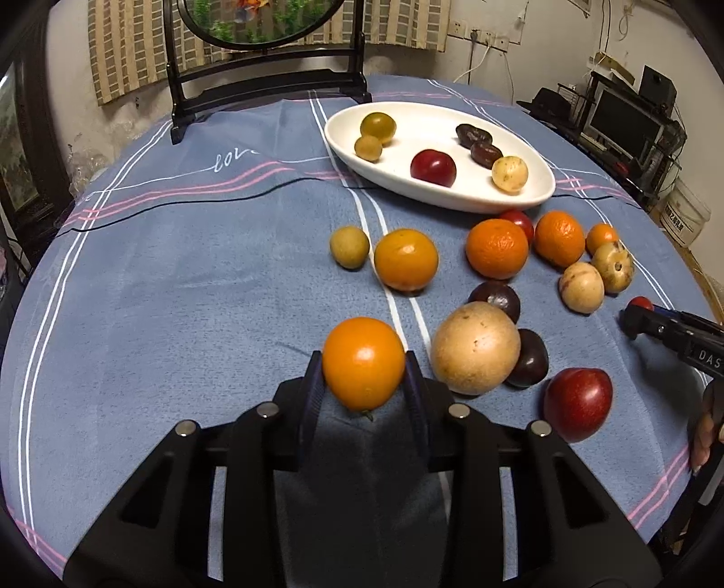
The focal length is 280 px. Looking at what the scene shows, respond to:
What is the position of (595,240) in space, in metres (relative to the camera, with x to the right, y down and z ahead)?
(0.223, -0.044, 0.192)

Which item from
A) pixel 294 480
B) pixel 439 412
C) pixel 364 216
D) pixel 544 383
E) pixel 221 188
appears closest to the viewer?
pixel 439 412

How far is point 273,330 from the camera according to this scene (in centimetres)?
14.7

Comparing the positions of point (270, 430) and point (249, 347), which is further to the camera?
point (249, 347)

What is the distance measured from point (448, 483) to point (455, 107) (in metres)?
0.550

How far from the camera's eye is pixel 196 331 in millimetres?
142

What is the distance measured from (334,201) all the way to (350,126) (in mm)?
137

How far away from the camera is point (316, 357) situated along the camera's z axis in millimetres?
115

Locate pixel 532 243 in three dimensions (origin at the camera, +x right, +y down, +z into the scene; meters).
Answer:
(0.147, -0.038, 0.206)

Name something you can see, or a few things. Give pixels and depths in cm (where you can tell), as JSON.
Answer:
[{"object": "green-yellow fruit", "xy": [378, 127], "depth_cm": 26.0}, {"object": "red plum", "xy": [578, 403], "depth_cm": 9.2}, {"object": "small orange fruit", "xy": [363, 360], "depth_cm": 10.2}, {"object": "round table", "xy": [181, 272], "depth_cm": 16.8}, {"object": "monitor", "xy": [629, 122]}, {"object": "white oval dish", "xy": [516, 199]}]

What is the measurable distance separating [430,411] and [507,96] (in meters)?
1.557

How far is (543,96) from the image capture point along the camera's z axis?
0.856 meters

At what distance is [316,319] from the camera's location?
0.153 meters

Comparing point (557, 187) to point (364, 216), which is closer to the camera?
point (364, 216)

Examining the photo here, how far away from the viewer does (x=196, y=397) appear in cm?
11.8

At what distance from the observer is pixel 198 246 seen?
183mm

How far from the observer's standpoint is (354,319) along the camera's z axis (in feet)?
0.380

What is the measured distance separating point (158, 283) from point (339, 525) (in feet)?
0.615
